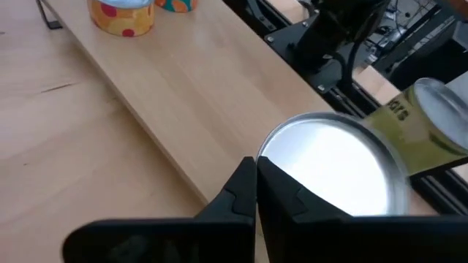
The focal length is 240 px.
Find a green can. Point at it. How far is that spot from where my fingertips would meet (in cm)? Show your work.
Where the fingertips would meet: at (257, 171), depth: about 10.9 cm
Green can: at (420, 121), depth: about 17.3 cm
Ahead = object depth - fingertip depth = 17.3 - 10.9 = 6.4 cm
Right of the fingertips: about 12.7 cm
Down from the fingertips: about -2.6 cm
Straight-line distance = sqrt(ahead^2 + right^2 + down^2) = sqrt(6.4^2 + 12.7^2 + (-2.6)^2) = 14.5 cm
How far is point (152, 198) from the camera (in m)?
0.214
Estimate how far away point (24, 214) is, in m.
0.178
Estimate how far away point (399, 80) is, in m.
1.914
